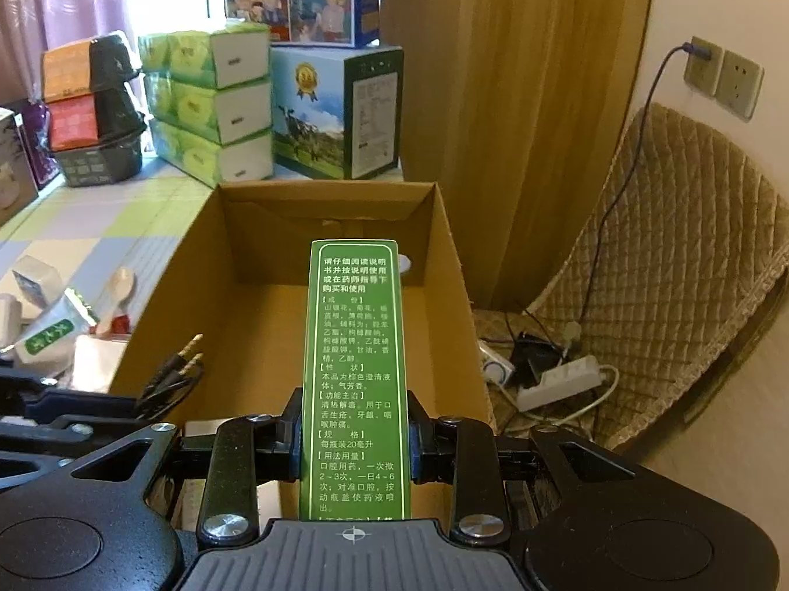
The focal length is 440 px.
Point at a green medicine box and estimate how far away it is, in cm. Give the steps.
Pixel: (354, 358)
Opposite edges: (303, 380), (406, 380)
Size in the image = 406 - 303 = 103 px
Real size ≈ 2.7 cm
Distance from the camera = focal length · real size / size in the image = 440 · 2.7 / 103 = 11.5 cm
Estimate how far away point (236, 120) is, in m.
0.556
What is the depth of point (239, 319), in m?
0.441
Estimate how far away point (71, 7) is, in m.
1.120
